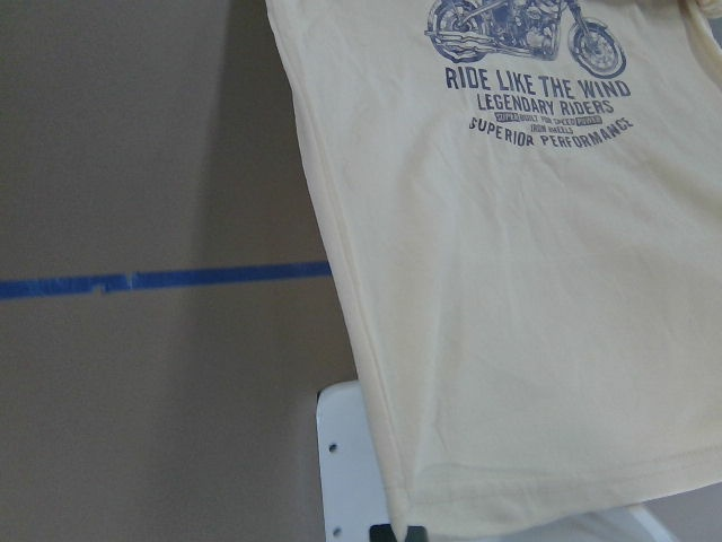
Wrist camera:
Query: How far does the surface at (230, 64) lie from the point of view of this shot, in cm? Just the number.
Result: 32.1
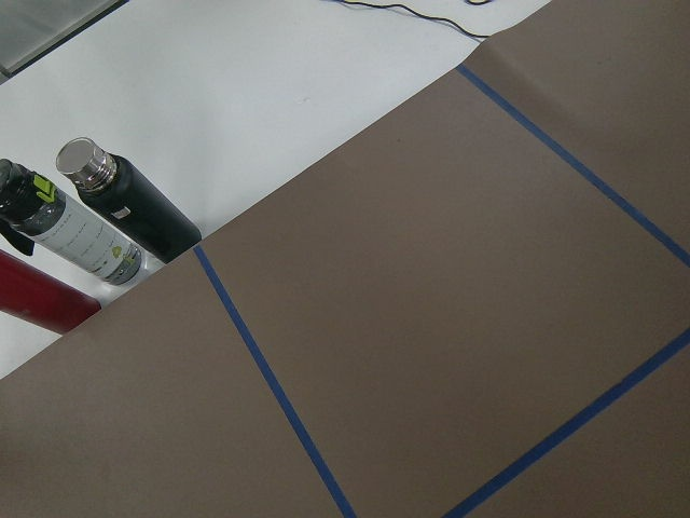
Query: How far does the surface at (50, 375) lie from the point of view of this shot, in cm? Just the number.
Result: 58.6
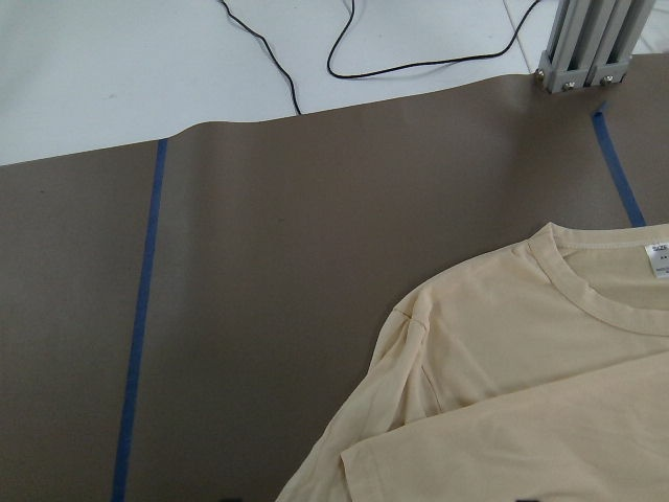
Query: How far does the surface at (462, 263) lie from the point of view of this shot, in cm? Just the number.
Result: 37.3
